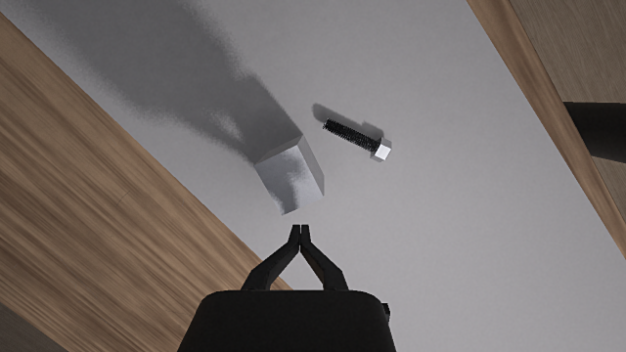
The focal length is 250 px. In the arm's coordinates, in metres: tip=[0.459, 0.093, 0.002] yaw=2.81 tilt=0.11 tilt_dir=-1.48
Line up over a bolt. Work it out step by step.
Bolt: at (376, 147)
Where the gripper would land: (305, 206)
Offset right in the picture ≈ 0.053 m
Offset up in the picture ≈ 0.054 m
Picture right, in the arm's axes = (cos(yaw), sin(yaw)) = (cos(2.81), sin(2.81)) = (-0.946, 0.326)
Picture up, in the arm's axes = (-sin(yaw), cos(yaw)) = (-0.326, -0.946)
Move = offset right × picture right + offset up × picture up = 0.053 × (-0.946, 0.326) + 0.054 × (-0.326, -0.946) = (-0.068, -0.034) m
New position = tip + move = (0.459, 0.093) + (-0.068, -0.034) = (0.391, 0.059) m
Distance to move = √((-0.068)² + (-0.034)²) = 0.076 m
Lined up to begin with (within 0.02 m)? 0.076 ≥ 0.02, so no
